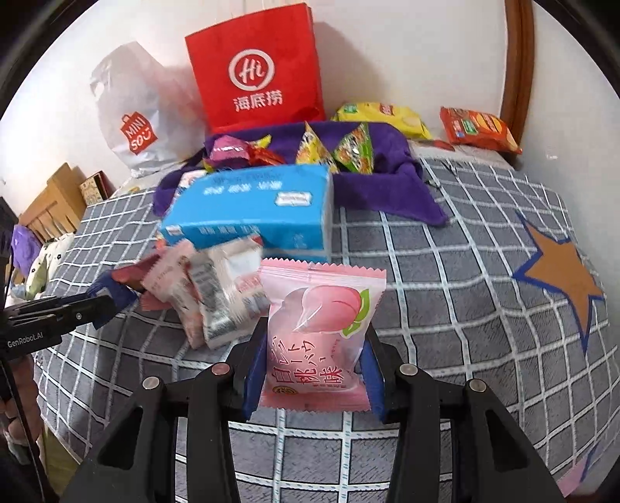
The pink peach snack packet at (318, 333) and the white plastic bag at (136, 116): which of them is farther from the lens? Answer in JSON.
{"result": "white plastic bag"}
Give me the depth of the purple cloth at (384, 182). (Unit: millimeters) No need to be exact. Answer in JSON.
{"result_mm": 225}
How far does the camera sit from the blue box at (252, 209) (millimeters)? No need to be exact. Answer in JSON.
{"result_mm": 179}
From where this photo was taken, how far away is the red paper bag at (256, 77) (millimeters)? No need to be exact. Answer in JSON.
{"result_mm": 319}
